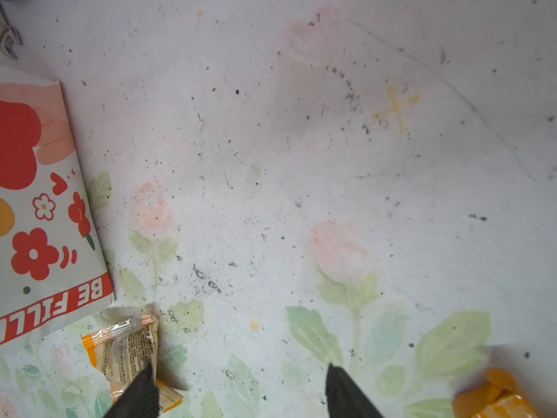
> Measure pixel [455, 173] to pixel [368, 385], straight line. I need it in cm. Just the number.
14.3
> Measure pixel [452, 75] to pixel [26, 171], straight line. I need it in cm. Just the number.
28.3
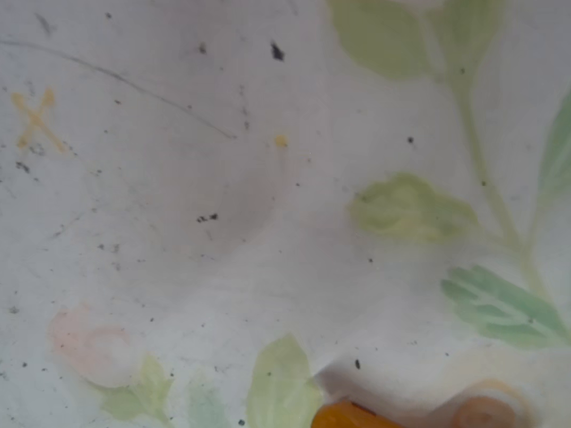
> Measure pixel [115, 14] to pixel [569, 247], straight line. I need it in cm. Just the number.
17.2
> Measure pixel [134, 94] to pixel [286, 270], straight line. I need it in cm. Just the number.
8.2
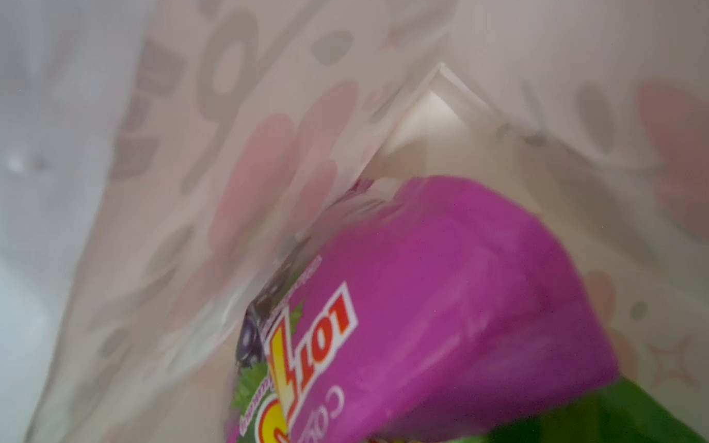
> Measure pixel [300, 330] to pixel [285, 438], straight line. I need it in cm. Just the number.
3.3
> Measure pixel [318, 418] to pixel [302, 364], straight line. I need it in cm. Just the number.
1.2
